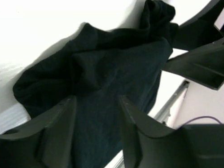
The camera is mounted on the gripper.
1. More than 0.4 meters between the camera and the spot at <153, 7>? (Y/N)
N.
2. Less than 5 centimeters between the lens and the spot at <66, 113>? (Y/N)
N.
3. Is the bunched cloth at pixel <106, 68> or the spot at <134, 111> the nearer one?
The spot at <134, 111>.
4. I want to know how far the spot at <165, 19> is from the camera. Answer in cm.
~23.5 centimeters.
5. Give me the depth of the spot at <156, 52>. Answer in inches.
~8.4 inches.
